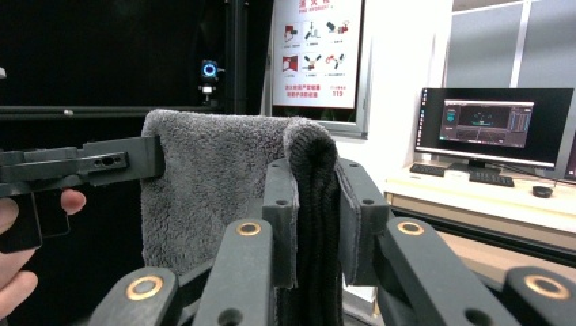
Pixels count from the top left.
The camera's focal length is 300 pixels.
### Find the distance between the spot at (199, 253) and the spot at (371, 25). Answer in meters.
1.335

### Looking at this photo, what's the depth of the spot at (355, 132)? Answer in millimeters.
1396

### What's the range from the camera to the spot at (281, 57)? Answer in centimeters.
159.5

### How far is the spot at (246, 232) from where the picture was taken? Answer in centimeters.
7.0

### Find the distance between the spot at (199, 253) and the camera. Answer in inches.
7.1

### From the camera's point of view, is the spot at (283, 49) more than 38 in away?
yes

